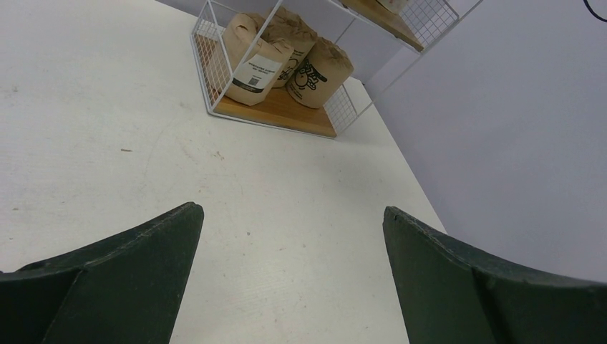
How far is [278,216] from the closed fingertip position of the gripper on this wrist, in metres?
0.325

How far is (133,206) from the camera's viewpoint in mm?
347

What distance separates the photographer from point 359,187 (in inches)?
25.56

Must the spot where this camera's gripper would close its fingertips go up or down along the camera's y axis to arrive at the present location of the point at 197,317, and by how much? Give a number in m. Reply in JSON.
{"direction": "down", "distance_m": 0.132}

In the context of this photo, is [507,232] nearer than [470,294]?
No

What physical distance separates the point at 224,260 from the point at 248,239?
4.8cm

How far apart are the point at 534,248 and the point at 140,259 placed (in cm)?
83.8

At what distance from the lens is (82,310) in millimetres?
70

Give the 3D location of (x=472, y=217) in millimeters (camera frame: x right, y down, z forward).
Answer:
(436, 106, 784)

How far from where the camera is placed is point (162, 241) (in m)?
0.108

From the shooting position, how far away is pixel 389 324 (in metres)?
0.485

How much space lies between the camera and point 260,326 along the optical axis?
36.0 cm

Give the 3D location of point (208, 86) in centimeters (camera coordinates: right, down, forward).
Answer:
(-15.4, -14.9, 51.3)

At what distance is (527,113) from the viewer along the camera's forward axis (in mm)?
703

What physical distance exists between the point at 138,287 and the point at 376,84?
1.016 meters

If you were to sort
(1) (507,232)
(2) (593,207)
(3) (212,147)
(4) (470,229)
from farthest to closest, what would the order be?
(4) (470,229) → (1) (507,232) → (2) (593,207) → (3) (212,147)

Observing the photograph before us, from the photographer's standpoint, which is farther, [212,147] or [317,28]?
[317,28]

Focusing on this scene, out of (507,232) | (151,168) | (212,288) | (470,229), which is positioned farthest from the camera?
(470,229)

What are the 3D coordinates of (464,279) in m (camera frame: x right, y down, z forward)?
(0.040, 0.025, 0.075)

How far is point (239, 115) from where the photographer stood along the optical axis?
52.6 cm

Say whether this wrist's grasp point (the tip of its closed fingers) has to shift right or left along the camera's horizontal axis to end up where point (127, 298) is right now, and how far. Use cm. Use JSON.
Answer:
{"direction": "left", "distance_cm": 4.5}

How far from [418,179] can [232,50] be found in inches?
25.43

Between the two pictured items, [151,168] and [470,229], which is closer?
[151,168]

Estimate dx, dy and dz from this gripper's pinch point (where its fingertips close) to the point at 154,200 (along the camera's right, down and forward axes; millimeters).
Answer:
(-169, 12, 216)

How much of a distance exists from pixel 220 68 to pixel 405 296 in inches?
18.10

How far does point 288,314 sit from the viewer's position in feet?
1.280

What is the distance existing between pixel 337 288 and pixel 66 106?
1.400 feet
